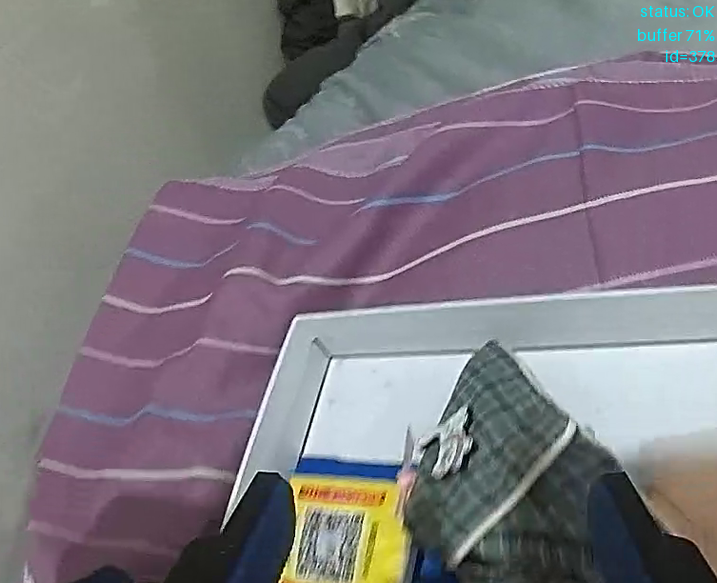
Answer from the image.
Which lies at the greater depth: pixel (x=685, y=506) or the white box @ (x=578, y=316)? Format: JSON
{"estimate": "white box @ (x=578, y=316)"}
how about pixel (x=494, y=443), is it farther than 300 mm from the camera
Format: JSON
{"estimate": false}
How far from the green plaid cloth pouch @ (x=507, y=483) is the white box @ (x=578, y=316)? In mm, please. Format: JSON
{"estimate_mm": 92}
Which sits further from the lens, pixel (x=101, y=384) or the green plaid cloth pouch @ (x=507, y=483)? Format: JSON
{"estimate": "pixel (x=101, y=384)"}
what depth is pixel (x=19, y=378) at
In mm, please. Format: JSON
{"estimate_mm": 458}
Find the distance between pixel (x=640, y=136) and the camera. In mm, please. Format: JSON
{"estimate_mm": 288}
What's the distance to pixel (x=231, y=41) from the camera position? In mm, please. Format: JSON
{"estimate_mm": 710}
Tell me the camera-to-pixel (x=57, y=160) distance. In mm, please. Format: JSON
{"estimate_mm": 500}
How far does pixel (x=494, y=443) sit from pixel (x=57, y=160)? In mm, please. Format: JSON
{"estimate_mm": 489}
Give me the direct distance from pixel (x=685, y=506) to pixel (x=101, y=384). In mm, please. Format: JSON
{"estimate_mm": 338}
